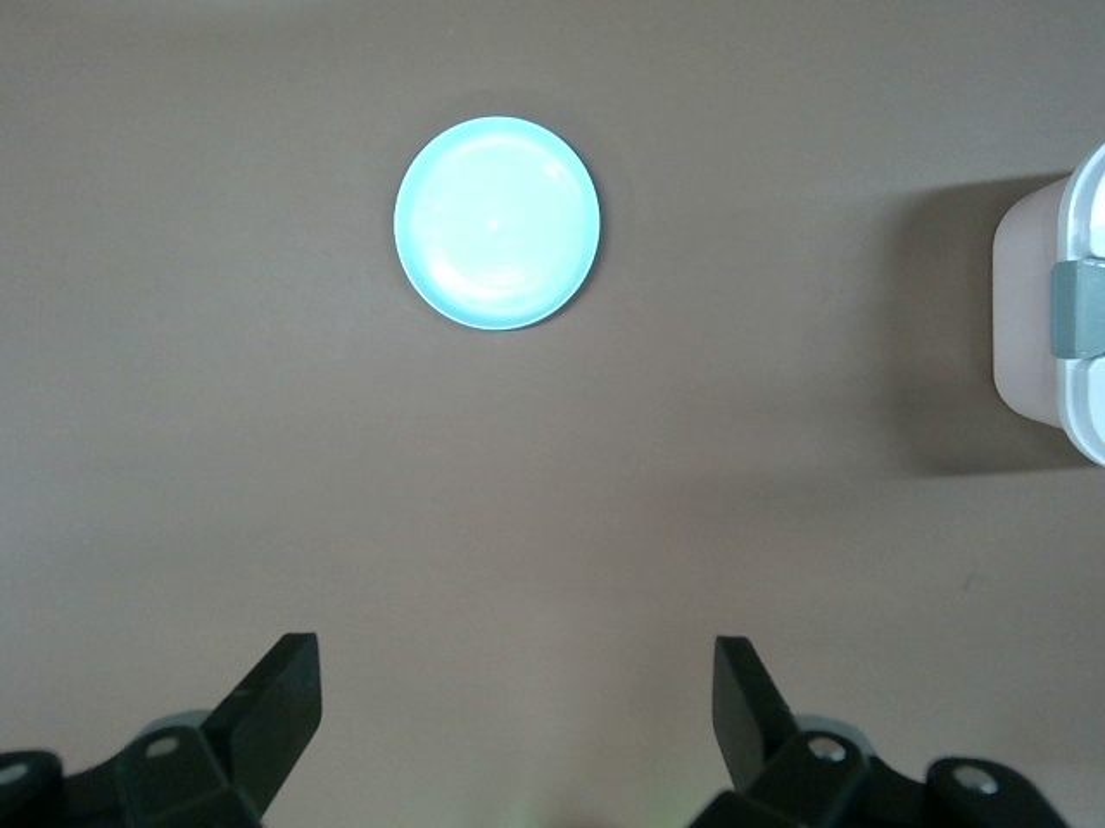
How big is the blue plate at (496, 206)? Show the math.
True span ≈ 18.5 cm
Opposite edges: (497, 118), (497, 328)
Span in the image = 328 - 118 = 210 px
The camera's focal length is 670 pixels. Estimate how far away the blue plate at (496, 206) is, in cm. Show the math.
Distance from the camera = focal length * true span / span in the image = 670 * 18.5 / 210 = 59.0 cm
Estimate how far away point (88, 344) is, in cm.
66.4
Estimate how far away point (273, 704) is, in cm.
12.7
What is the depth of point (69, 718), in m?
0.726
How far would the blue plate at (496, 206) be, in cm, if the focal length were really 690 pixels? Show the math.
Distance from the camera = focal length * true span / span in the image = 690 * 18.5 / 210 = 60.8 cm
